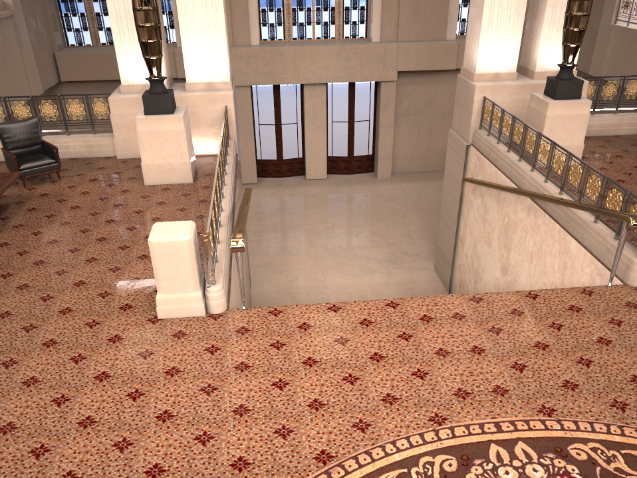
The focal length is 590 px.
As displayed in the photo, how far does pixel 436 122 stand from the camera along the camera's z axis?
58.3 feet

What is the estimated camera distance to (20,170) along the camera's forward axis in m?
8.58

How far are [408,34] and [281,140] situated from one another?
4.42 metres

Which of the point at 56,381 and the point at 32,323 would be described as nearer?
the point at 56,381

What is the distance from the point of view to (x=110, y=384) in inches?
181

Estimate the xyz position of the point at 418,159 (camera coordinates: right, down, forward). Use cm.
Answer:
(303, -237, 1818)

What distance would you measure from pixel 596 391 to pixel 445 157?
47.1ft

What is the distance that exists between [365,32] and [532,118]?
8605 mm

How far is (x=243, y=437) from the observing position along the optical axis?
4032mm

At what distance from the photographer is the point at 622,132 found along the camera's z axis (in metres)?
10.7

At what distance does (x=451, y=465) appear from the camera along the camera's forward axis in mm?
3778

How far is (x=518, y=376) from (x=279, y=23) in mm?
14006

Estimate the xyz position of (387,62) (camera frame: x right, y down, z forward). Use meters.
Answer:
(1.83, -4.64, 16.27)

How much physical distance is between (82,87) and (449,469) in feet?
51.1

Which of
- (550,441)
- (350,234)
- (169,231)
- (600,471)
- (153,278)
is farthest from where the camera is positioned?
(350,234)

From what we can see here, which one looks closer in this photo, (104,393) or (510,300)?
(104,393)

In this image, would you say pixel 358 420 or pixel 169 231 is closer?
pixel 358 420

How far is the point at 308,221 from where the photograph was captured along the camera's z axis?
1497 centimetres

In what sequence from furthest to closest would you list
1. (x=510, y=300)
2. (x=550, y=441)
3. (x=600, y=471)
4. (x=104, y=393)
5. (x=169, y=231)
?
(x=510, y=300) > (x=169, y=231) > (x=104, y=393) > (x=550, y=441) > (x=600, y=471)

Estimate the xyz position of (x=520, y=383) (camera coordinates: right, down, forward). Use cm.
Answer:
(160, 114, 454)

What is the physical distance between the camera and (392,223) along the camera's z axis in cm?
1479

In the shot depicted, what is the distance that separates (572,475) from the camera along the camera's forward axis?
3.69 m

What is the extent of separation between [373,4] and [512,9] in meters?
6.87
